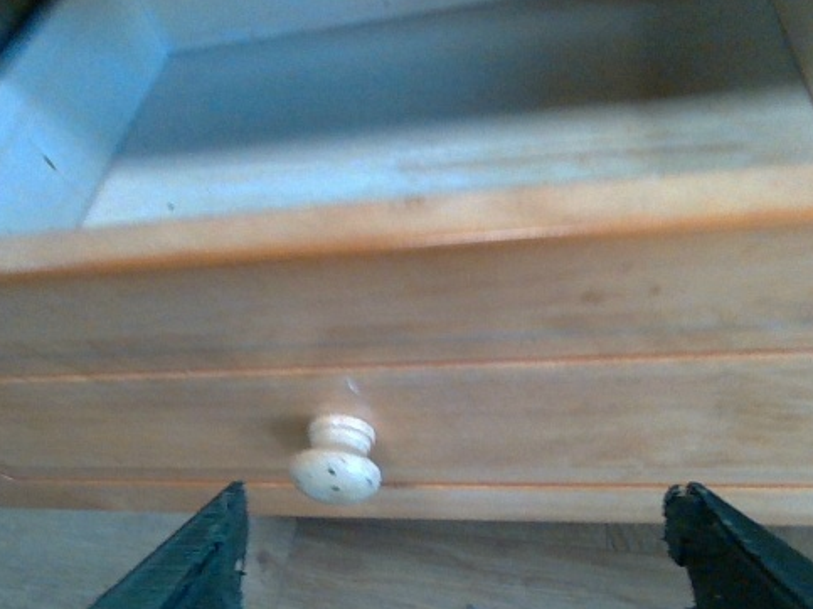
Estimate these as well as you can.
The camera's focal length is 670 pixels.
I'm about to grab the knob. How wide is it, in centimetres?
2
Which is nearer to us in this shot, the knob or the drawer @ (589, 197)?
drawer
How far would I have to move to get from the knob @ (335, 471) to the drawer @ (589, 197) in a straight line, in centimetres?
9
